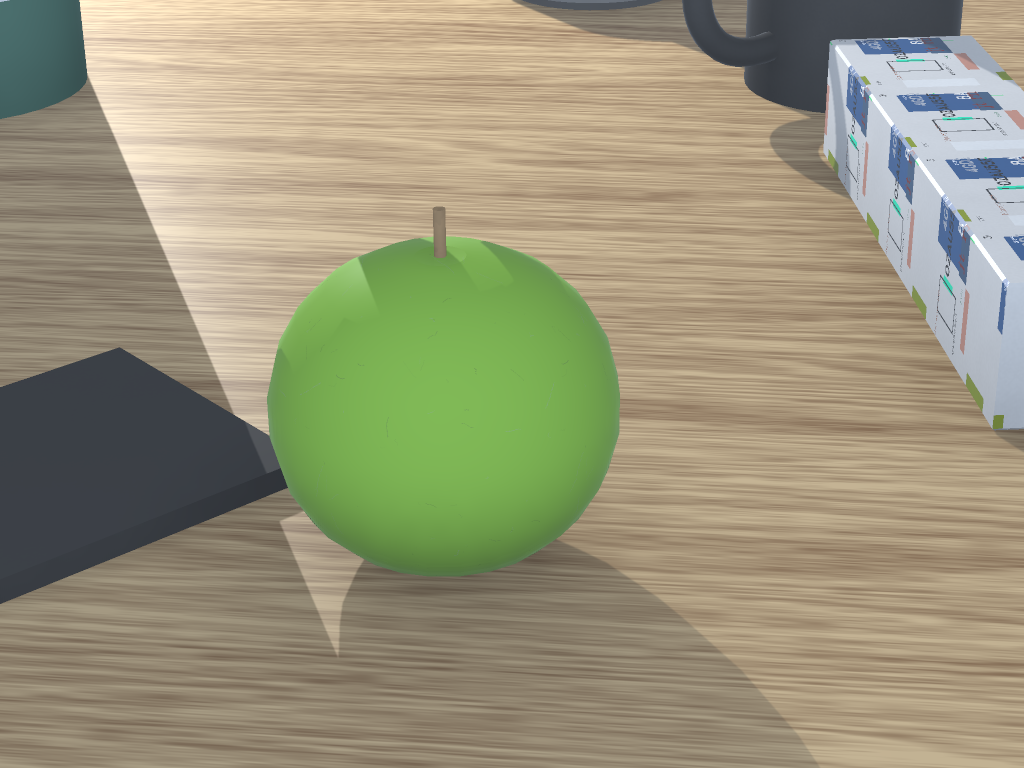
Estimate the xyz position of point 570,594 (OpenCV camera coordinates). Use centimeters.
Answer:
(1.2, 4.4, 42.7)

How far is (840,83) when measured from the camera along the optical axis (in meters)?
0.633

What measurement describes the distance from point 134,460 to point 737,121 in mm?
295

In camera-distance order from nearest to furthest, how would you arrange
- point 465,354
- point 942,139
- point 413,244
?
point 465,354 < point 413,244 < point 942,139

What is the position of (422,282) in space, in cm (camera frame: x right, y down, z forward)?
(-1.8, -2.0, 40.6)

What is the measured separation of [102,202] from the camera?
63.1 centimetres

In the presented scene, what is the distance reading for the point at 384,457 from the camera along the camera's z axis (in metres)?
0.396

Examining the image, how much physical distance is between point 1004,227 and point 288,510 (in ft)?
0.617

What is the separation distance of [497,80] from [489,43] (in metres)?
0.045

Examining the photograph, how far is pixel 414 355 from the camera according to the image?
39.6 centimetres

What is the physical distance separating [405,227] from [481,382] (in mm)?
221

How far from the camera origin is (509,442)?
0.397m

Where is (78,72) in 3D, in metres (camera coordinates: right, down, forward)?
(-0.153, -0.110, 0.727)

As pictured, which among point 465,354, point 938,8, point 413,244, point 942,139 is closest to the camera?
point 465,354

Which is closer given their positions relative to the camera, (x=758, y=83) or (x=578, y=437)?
(x=578, y=437)

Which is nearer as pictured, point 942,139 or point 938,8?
point 942,139

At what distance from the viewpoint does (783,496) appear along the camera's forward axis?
0.463 metres

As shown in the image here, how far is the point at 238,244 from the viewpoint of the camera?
599 mm

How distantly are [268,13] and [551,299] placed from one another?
0.436m

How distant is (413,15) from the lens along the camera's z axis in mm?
809

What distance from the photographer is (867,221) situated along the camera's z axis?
606mm

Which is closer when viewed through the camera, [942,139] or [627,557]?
[627,557]

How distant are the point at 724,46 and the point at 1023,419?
0.779 ft
